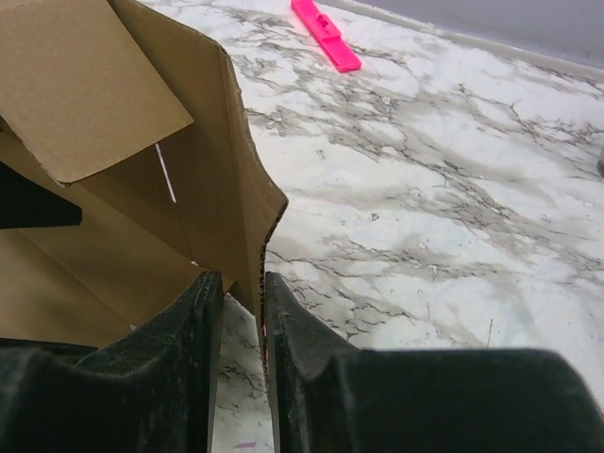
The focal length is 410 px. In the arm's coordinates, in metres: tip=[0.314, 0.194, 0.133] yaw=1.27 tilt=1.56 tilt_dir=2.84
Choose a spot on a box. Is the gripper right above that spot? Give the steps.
Box: pixel (79, 84)
Where the gripper would land: (253, 389)
Gap right in the image ≈ -0.051 m
Gap up in the image ≈ 0.043 m
Image right, in the arm's axes = (cos(yaw), sin(yaw)) = (cos(1.27), sin(1.27)) = (0.296, 0.955)
Image up, in the arm's axes = (-sin(yaw), cos(yaw)) = (-0.955, 0.296)
Move = gap right × image right + gap up × image up = -0.051 × (0.296, 0.955) + 0.043 × (-0.955, 0.296) = (-0.056, -0.036) m
Target = tip + move = (0.314, 0.194) + (-0.056, -0.036) = (0.258, 0.158) m
Length of the move = √((-0.056)² + (-0.036)²) = 0.067 m
Lined up (within 0.02 m)? 0.067 ≥ 0.02, so no
